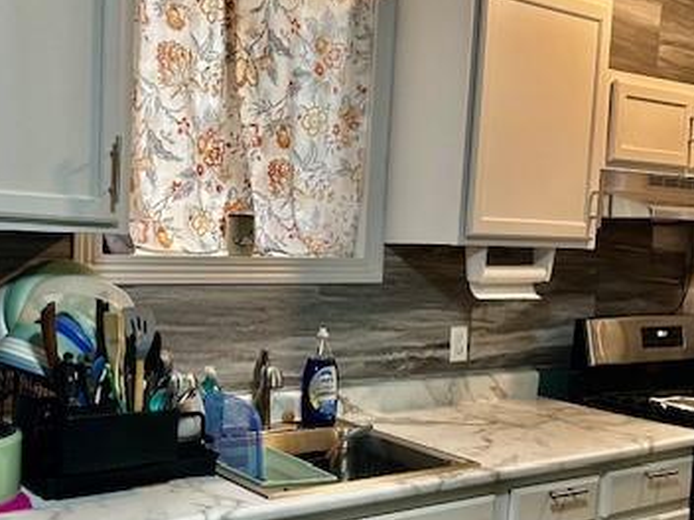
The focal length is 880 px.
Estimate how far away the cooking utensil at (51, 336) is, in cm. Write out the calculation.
Opposite edges: (46, 303), (53, 371)
Physical size ≈ 13.9 cm
Apparent size = √((53 - 46)² + (371 - 303)²) = 68 px
Depth = focal length × physical size / apparent size = 880 × 13.9 / 68 = 179.9 cm
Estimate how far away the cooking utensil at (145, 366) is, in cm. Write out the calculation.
Opposite edges: (141, 310), (138, 411)
Physical size ≈ 21.9 cm
Apparent size = √((141 - 138)² + (411 - 310)²) = 101 px
Depth = focal length × physical size / apparent size = 880 × 21.9 / 101 = 190.8 cm
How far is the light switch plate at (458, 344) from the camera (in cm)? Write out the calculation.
Opposite edges: (459, 324), (458, 363)
Physical size ≈ 12.3 cm
Apparent size = √((459 - 458)² + (363 - 324)²) = 39 px
Depth = focal length × physical size / apparent size = 880 × 12.3 / 39 = 277.5 cm
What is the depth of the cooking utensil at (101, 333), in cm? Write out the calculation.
Opposite edges: (102, 299), (101, 357)
Physical size ≈ 12.0 cm
Apparent size = √((102 - 101)² + (357 - 299)²) = 58 px
Depth = focal length × physical size / apparent size = 880 × 12.0 / 58 = 182.1 cm
